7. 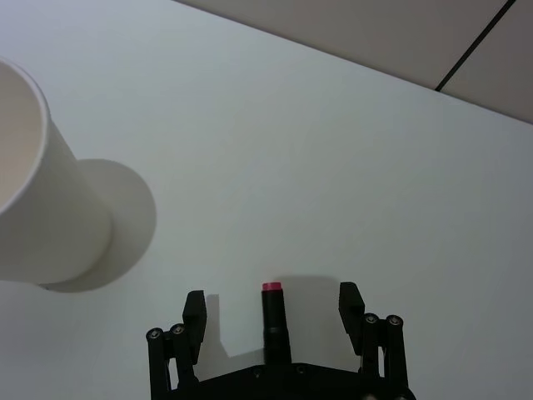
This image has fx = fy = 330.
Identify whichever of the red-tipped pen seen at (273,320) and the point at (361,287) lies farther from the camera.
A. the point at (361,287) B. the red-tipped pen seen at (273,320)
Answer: A
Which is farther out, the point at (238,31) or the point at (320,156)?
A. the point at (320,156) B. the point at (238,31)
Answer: B
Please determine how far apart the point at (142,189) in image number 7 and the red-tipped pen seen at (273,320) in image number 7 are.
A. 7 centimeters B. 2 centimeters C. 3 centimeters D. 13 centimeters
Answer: D
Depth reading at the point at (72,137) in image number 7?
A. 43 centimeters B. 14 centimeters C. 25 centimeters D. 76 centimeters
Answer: C
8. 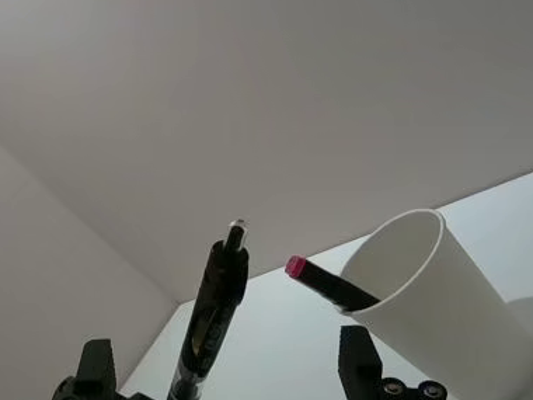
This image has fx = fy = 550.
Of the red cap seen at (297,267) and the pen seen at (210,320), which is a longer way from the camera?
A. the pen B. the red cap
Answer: B
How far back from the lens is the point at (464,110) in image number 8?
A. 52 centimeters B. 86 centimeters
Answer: A
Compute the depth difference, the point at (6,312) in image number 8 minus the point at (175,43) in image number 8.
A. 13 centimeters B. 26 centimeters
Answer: B
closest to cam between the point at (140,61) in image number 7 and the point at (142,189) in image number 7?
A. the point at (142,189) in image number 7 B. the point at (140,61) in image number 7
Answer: A
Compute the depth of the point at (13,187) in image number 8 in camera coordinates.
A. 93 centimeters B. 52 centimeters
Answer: A
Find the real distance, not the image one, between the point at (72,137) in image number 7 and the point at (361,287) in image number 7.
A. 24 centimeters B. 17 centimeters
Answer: A
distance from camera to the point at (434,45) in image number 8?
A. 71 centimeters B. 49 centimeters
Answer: B
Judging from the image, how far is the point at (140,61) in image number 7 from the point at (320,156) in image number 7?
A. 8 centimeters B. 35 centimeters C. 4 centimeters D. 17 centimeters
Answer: D
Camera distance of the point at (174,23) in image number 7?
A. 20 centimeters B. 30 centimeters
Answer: B
